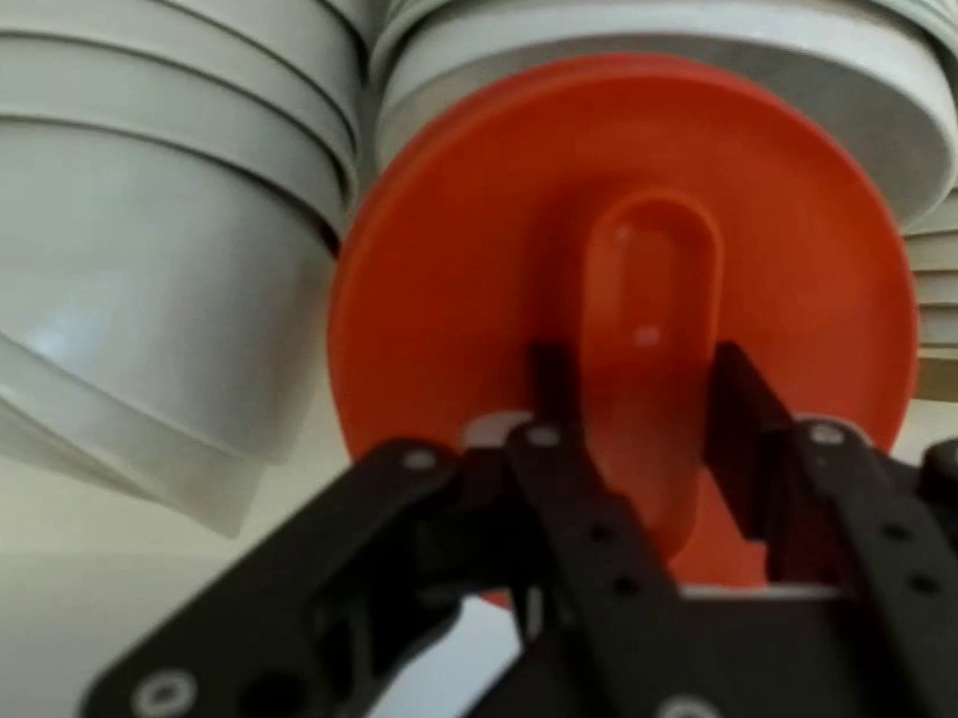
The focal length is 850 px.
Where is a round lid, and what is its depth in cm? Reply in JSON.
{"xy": [624, 213], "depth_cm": 15.4}
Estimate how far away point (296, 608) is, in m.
0.091
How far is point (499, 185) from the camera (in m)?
0.157
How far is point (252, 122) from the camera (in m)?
0.223
